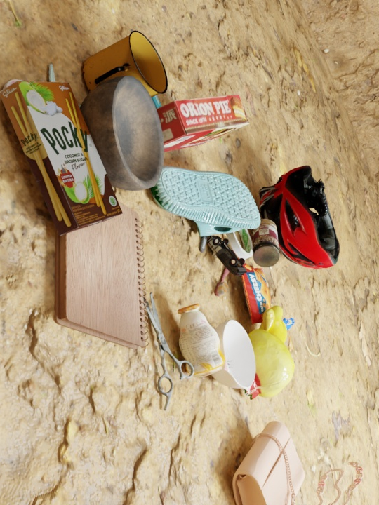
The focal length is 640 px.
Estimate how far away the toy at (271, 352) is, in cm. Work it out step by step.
Edge pixels: (271, 306), (272, 397)
Real size ≈ 16.8 cm
Size in the image = √((272 - 271)² + (397 - 306)²) = 91 px
Distance from the camera = focal length × real size / size in the image = 640 × 16.8 / 91 = 118.2 cm
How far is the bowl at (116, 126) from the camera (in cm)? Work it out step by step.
Edge pixels: (105, 80), (150, 188)
Real size ≈ 16.8 cm
Size in the image = √((150 - 105)² + (188 - 80)²) = 117 px
Distance from the camera = focal length × real size / size in the image = 640 × 16.8 / 117 = 91.9 cm
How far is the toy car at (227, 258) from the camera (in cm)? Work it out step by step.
Edge pixels: (210, 235), (242, 274)
Real size ≈ 9.4 cm
Size in the image = √((242 - 210)² + (274 - 235)²) = 50 px
Distance from the camera = focal length × real size / size in the image = 640 × 9.4 / 50 = 120.3 cm
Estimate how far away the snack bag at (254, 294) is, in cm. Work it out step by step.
Edge pixels: (248, 264), (261, 322)
Real size ≈ 11.8 cm
Size in the image = √((261 - 248)² + (322 - 264)²) = 59 px
Distance from the camera = focal length × real size / size in the image = 640 × 11.8 / 59 = 128.0 cm
